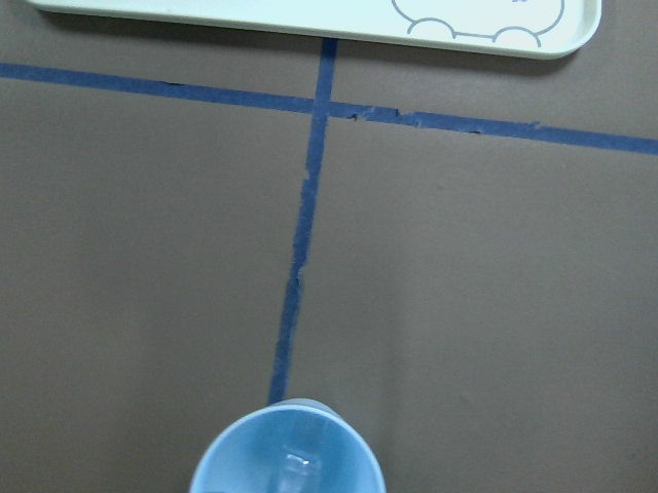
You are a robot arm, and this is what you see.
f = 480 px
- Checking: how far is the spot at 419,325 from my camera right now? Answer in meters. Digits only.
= 0.277
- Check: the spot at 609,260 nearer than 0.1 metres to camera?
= Nope
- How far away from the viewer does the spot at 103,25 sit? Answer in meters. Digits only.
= 0.306
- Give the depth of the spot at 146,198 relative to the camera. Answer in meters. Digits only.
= 0.289
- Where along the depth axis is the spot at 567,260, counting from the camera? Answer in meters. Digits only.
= 0.283
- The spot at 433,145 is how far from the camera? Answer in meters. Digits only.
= 0.294
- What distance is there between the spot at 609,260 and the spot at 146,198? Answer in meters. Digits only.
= 0.280
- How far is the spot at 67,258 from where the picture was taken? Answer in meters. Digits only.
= 0.283
